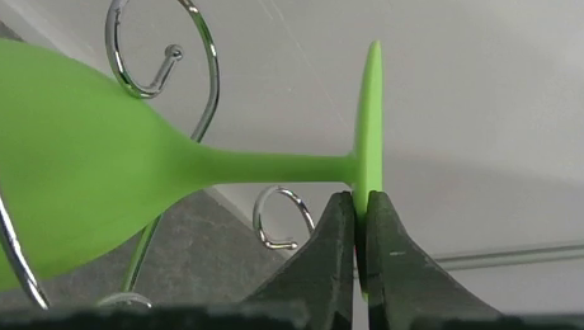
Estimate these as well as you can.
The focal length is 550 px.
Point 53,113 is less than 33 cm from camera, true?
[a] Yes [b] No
[a] Yes
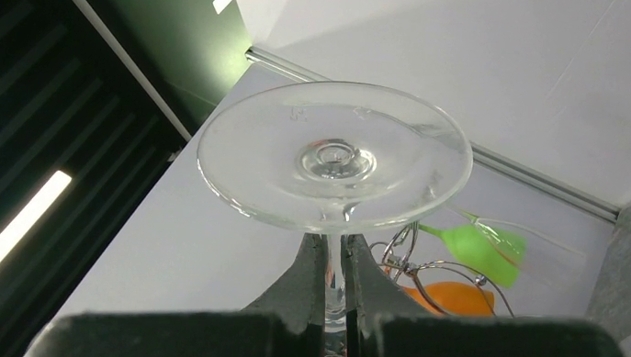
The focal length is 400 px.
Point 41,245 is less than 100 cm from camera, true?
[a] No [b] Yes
[a] No
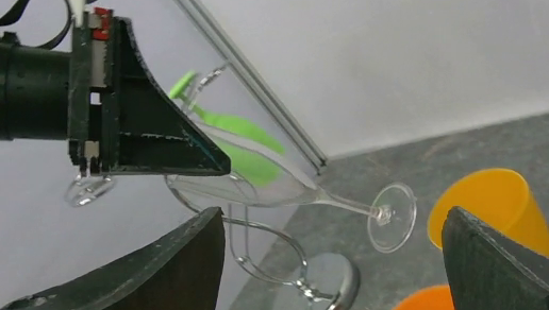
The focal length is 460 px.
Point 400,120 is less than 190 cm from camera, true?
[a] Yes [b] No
[a] Yes
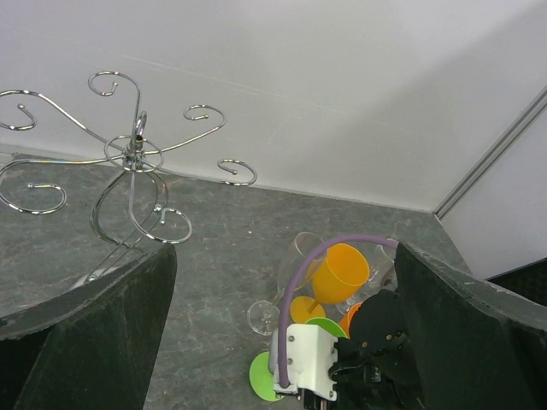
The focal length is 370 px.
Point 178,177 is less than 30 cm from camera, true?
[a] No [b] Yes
[a] No
